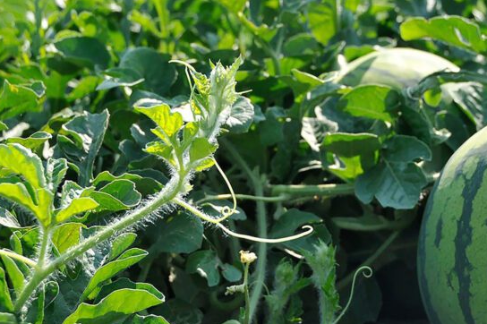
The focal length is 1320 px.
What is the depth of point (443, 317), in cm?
122.2
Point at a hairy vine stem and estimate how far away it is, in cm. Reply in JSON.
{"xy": [103, 234], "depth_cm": 95.3}
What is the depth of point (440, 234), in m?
1.219
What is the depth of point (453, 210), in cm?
121.1
